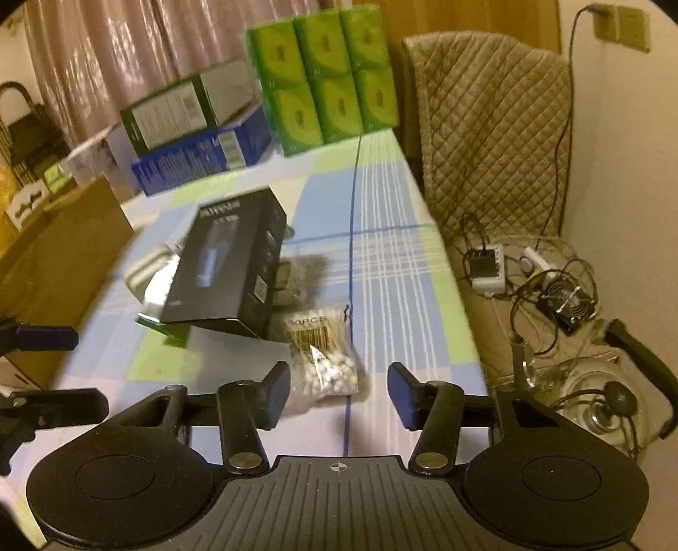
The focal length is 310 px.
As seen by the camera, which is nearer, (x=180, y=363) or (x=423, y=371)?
(x=423, y=371)

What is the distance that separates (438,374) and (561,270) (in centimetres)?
60.7

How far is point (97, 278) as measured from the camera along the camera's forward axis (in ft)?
1.28

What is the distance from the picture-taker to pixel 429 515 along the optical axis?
0.137 ft

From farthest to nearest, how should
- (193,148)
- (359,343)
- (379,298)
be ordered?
(193,148) → (379,298) → (359,343)

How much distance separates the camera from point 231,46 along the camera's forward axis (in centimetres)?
111.1

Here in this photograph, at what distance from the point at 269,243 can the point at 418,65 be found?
537mm

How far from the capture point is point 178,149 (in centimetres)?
52.4

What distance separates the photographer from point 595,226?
57.0 cm

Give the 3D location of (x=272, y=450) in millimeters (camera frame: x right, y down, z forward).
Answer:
(-46, 109, 195)

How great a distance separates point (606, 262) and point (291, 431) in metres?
0.77

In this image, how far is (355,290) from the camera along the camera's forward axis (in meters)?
0.29

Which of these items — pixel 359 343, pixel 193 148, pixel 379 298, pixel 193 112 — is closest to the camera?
pixel 359 343

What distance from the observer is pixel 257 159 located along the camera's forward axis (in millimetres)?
574

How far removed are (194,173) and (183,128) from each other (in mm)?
103

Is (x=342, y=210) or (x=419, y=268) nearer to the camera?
(x=419, y=268)

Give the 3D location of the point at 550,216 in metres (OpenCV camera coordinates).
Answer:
(0.571, -0.205, 0.696)

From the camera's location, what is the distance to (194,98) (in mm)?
453

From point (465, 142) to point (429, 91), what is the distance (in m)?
0.14

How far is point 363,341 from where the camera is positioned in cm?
24.7

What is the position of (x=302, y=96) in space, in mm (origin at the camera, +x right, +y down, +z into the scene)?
(-65, -351, 486)

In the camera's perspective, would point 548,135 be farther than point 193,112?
Yes

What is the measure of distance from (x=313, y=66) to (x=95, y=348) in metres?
0.55
